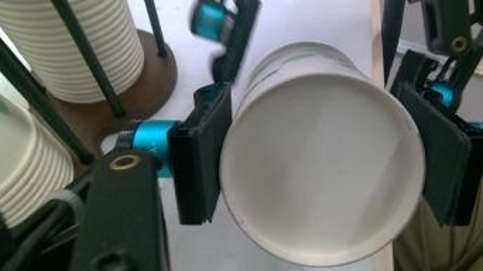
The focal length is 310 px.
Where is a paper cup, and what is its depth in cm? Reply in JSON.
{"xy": [322, 163], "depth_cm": 8.3}
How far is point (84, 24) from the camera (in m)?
0.178
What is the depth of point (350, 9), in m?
0.350
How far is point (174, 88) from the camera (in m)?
0.254
